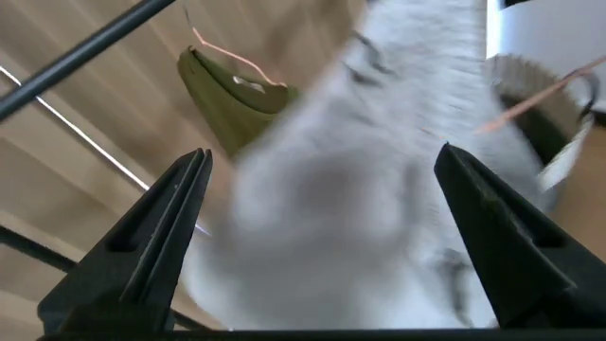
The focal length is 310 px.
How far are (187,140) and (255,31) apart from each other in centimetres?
30.4

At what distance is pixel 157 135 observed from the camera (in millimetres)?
691

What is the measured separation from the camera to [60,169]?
2.036 feet

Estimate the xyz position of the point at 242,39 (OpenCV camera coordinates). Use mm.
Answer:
(-123, -293, 678)

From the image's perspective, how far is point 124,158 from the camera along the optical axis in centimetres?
68.4

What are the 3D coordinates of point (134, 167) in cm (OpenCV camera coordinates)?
(-38.1, -0.9, 71.1)

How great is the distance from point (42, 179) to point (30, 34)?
27.0cm

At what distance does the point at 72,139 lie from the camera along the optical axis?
0.604 metres

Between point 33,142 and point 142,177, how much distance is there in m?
0.217

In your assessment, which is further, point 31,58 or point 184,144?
point 184,144

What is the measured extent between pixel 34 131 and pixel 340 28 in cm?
70.8

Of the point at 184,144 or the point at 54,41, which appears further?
the point at 184,144

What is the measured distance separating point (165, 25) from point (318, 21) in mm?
362

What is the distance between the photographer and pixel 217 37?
0.648 metres

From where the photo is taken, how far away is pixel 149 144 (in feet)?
2.263

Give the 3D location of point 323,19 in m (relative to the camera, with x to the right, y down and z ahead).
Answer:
(0.063, -0.381, 0.764)

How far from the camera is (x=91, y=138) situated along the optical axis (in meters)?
0.628

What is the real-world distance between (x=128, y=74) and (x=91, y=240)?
41.4 cm

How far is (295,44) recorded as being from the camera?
753 millimetres

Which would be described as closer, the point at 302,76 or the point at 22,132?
the point at 22,132

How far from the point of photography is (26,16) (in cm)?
49.9
